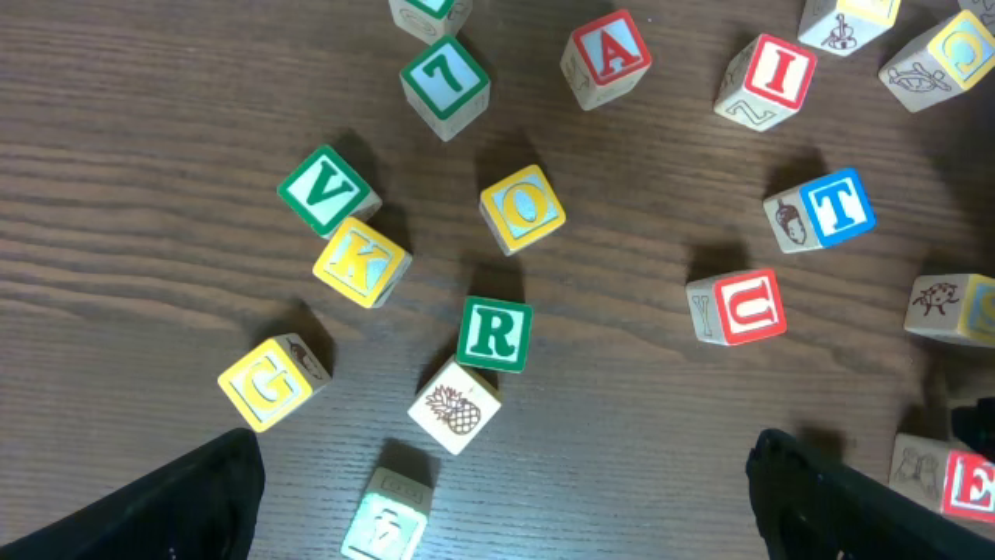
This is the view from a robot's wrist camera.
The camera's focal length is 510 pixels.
Which direction, as seen by the camera, would carry the wooden block at (277,375) away from the yellow-edged block at (523,212) rather than toward it: right or left?
Left
Which side edge of the image does the yellow-edged block at (523,212) manage to be nearer to than the wooden block at (277,375), right or left?
Right
